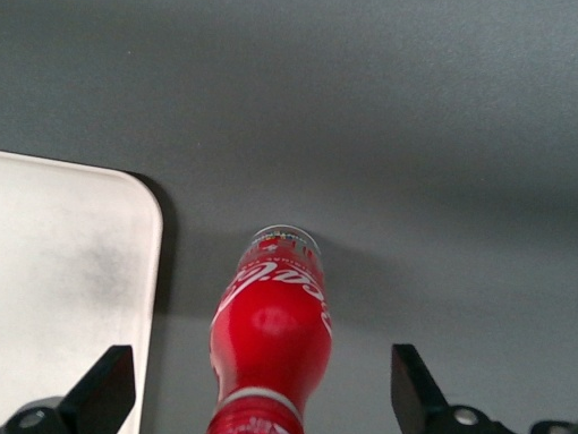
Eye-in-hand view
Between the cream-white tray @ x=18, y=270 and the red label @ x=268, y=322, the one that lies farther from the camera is the cream-white tray.
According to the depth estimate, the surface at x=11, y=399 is 306 millimetres from the camera.
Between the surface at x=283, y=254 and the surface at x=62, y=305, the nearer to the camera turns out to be the surface at x=283, y=254.
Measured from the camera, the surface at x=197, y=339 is 298 millimetres away.
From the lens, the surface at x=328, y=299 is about 292 millimetres away.
